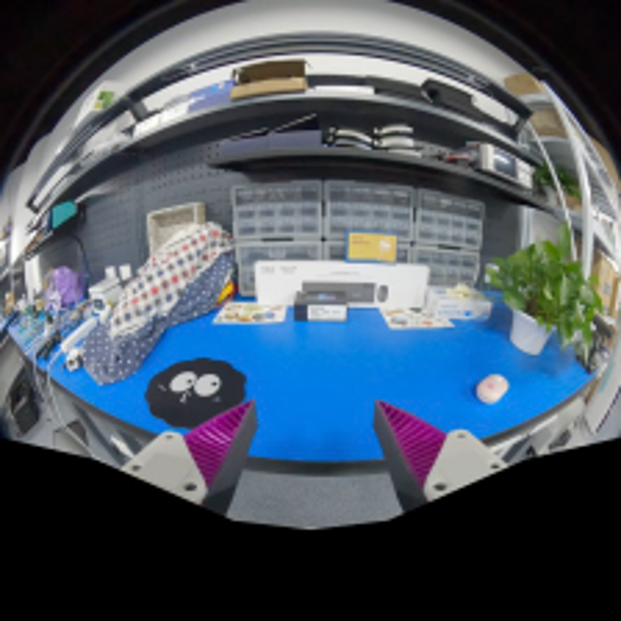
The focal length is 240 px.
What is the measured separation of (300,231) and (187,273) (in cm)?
37.2

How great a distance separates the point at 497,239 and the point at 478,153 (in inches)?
20.52

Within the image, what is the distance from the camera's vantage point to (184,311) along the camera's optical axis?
65.4cm

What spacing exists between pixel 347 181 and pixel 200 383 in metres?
0.659

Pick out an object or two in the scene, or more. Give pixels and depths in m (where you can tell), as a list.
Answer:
- small pale mouse (492, 389): 0.332 m
- patterned bag (153, 289): 0.577 m
- low white box (339, 281): 0.717 m
- blue tabletop (334, 375): 0.457 m
- green potted plant (544, 289)

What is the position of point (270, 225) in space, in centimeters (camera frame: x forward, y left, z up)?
(73.1, 12.9, 26.5)

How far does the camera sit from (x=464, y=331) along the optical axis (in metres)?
0.595

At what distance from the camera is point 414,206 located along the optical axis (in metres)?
0.669

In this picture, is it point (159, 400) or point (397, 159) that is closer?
point (159, 400)

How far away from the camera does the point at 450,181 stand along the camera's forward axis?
0.735m

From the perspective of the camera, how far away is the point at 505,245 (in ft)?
2.694

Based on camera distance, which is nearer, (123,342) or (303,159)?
(123,342)

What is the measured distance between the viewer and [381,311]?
718 millimetres

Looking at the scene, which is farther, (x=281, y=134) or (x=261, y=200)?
(x=261, y=200)

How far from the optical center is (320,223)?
71.5 centimetres

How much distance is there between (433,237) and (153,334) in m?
0.897

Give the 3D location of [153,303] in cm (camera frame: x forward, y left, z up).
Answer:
(58.0, 44.3, 1.7)

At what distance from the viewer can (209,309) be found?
709mm
